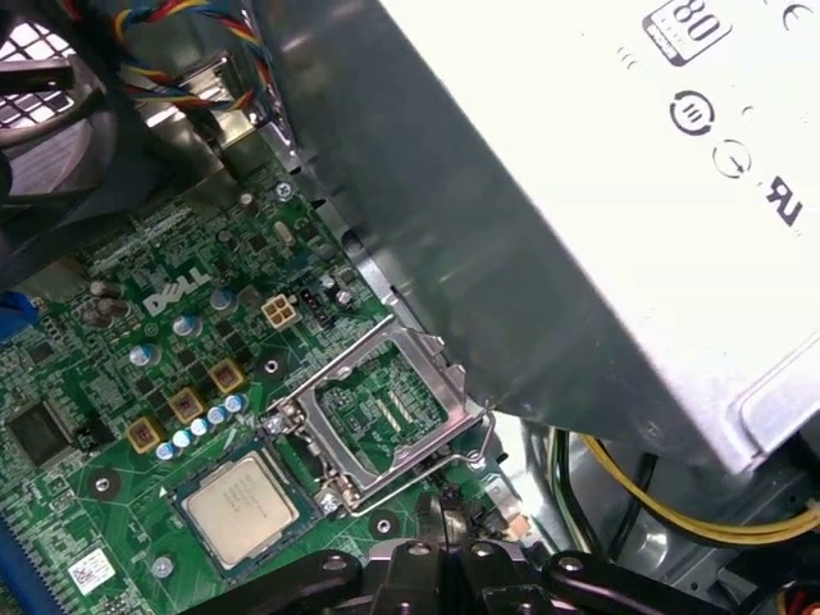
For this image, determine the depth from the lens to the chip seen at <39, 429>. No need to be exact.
19cm.
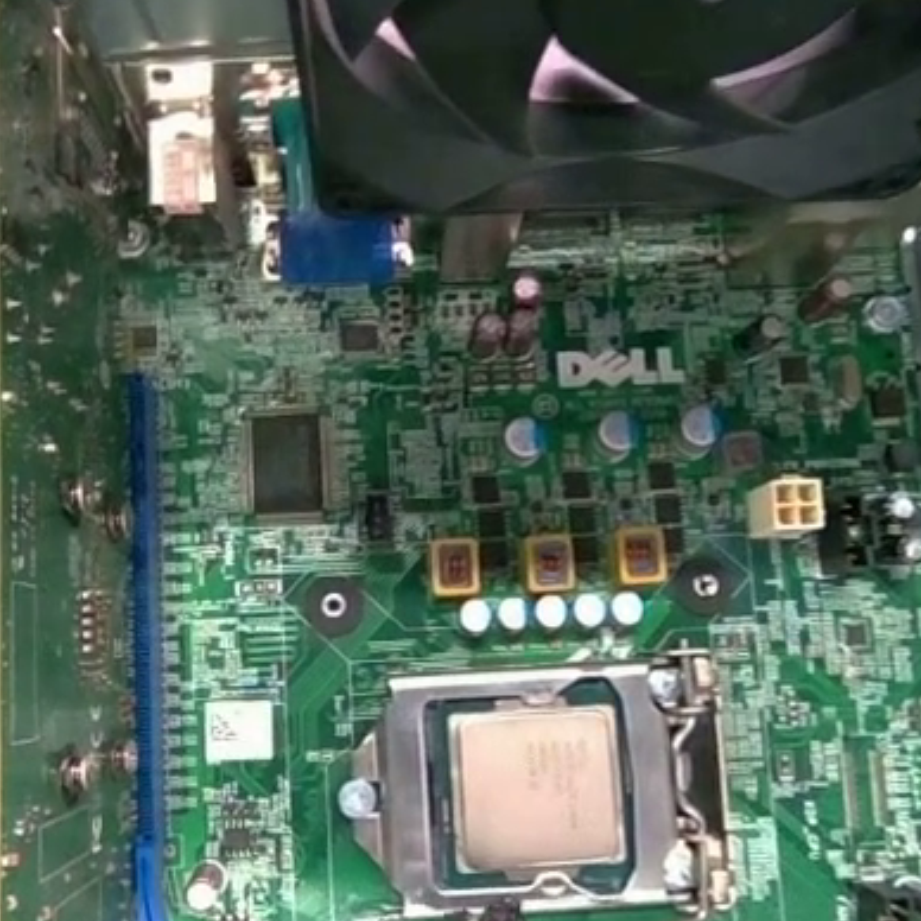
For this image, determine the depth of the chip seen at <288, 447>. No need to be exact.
19cm.
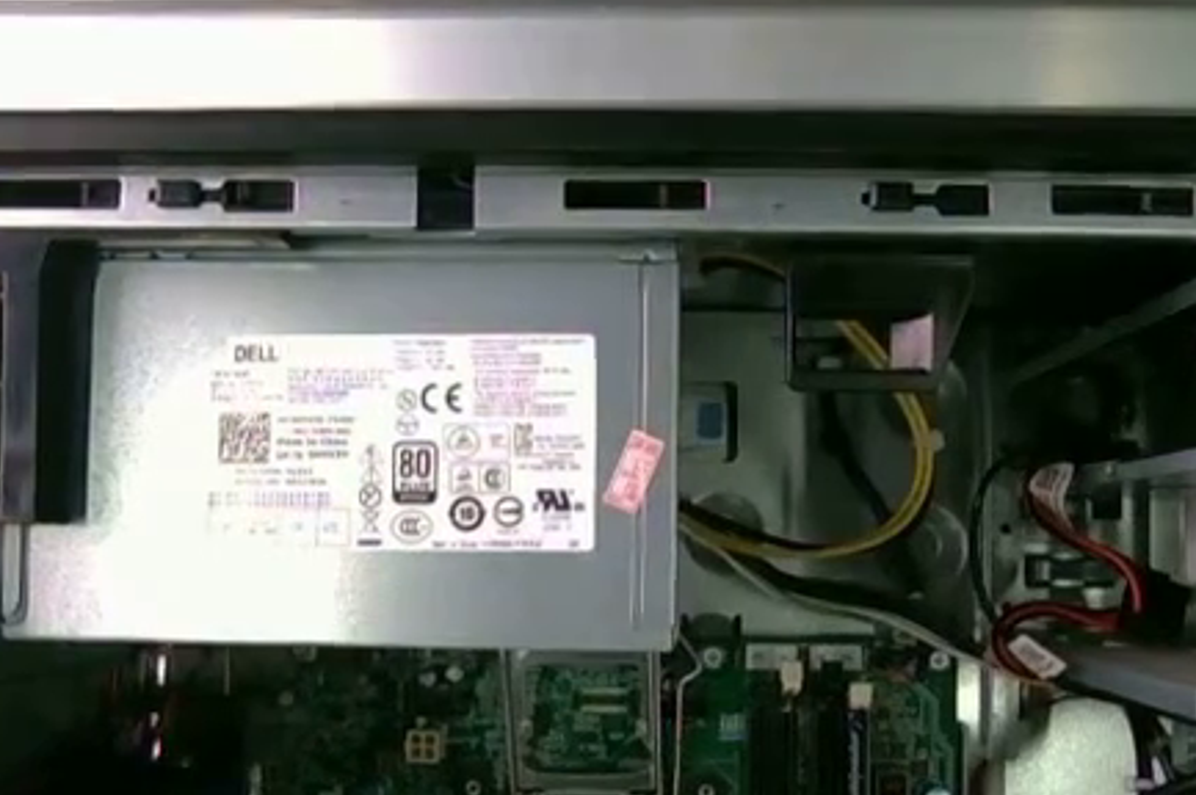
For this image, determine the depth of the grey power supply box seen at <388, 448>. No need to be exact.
21cm.
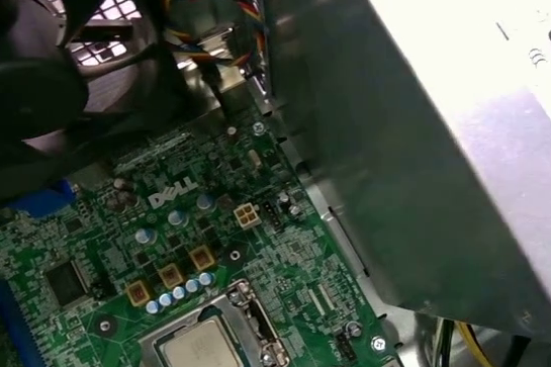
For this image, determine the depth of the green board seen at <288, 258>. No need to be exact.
21cm.
